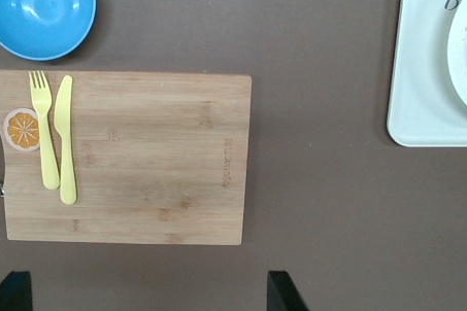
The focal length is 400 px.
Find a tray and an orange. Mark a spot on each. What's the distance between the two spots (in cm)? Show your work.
Tray: at (427, 113), depth ≈ 52.8 cm
Orange: at (22, 125), depth ≈ 51.9 cm
Gap across the image ≈ 53.5 cm
Depth gap = 52.8 − 51.9 = 0.9 cm
Straight-line distance = √(gap across the image² + depth gap²) = √(53.5² + 0.9²) = 53.5 cm
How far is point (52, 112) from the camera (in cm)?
51.5
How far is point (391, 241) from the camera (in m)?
0.57
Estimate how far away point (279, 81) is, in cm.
52.3
